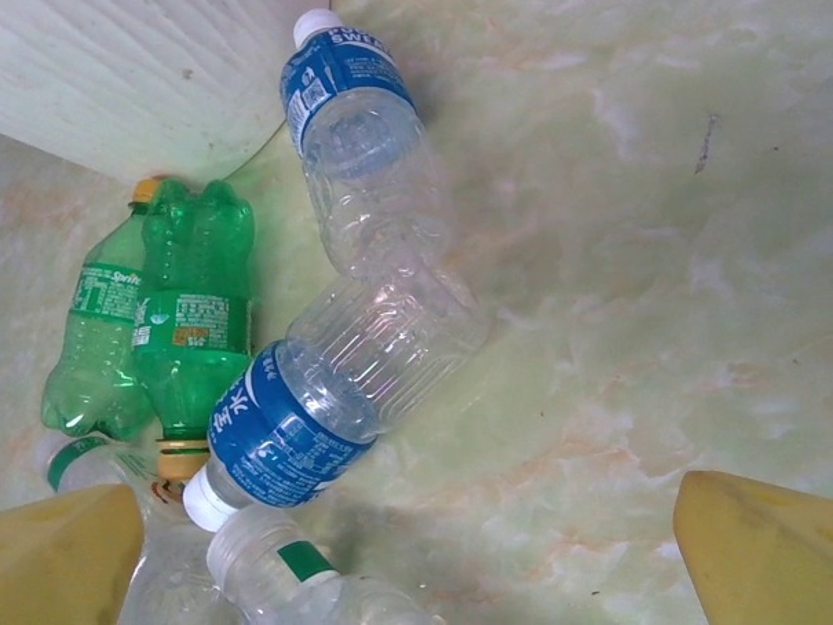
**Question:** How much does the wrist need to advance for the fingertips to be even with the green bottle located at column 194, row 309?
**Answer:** 17.8 cm

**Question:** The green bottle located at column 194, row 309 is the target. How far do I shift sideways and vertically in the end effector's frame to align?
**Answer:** 10.6 cm left; 5.0 cm down

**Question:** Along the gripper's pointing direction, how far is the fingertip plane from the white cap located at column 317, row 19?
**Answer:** 26.4 cm

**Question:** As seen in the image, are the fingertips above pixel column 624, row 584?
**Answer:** yes

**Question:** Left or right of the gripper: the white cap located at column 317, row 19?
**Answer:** left

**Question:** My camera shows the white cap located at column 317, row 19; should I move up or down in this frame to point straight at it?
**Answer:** up

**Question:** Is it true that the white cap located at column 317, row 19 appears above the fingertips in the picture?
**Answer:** yes

